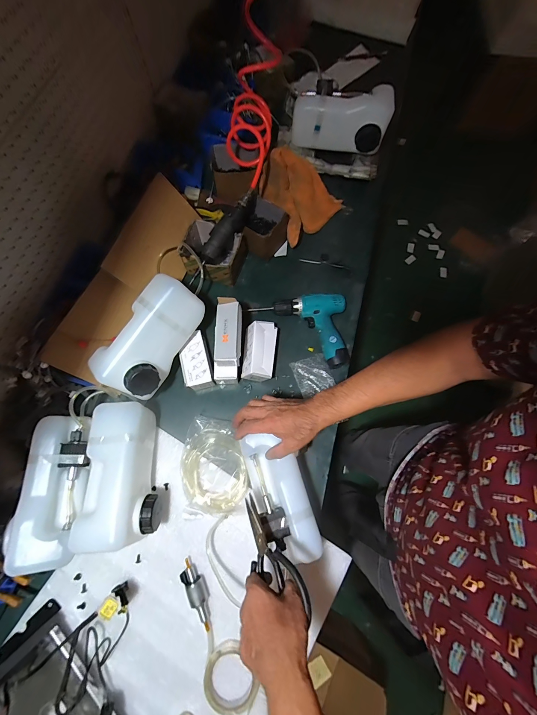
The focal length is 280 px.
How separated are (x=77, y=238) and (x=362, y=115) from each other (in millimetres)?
788

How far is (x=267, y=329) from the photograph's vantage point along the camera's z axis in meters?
0.683

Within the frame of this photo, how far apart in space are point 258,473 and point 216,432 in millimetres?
156

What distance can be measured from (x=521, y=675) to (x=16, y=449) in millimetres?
806

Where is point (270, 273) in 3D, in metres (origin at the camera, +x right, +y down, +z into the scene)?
(0.007, -0.234, 0.794)

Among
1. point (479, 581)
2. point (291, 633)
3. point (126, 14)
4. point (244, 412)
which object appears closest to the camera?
point (479, 581)

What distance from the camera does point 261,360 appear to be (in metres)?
0.660

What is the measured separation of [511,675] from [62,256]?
0.935 m

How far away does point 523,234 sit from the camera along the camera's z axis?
1593mm

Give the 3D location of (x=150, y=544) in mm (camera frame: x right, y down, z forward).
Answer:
(-246, 389, 590)

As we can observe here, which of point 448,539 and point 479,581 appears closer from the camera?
point 479,581

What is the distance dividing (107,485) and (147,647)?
1.065 ft

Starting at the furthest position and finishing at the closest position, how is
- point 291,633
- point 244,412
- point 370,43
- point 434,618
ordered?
point 370,43 > point 244,412 > point 291,633 > point 434,618

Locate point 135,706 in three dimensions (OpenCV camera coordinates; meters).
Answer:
(-0.239, 0.629, 0.510)

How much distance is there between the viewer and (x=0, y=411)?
59.1 cm

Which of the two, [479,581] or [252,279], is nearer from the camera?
[479,581]

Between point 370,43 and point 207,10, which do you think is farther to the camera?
point 370,43

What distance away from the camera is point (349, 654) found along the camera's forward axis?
85.8 cm

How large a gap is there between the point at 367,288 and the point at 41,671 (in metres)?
1.733

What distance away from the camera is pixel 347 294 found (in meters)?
0.773

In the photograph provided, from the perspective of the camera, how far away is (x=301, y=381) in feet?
2.264

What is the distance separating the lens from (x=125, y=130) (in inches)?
30.86

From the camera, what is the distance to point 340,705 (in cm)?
101.7
